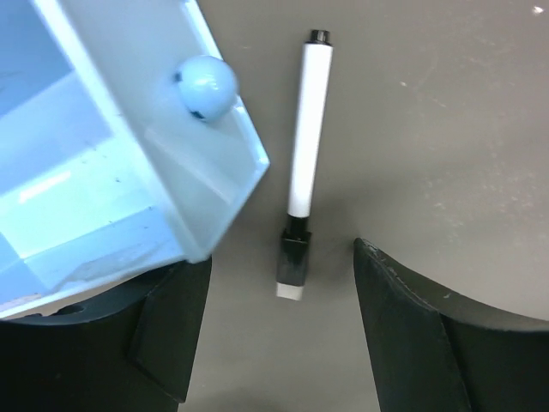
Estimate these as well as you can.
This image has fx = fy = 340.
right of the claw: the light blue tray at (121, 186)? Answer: No.
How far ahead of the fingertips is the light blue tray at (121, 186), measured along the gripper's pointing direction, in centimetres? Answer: Approximately 3.0 cm.
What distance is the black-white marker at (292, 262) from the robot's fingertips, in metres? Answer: Distance is 0.008 m.
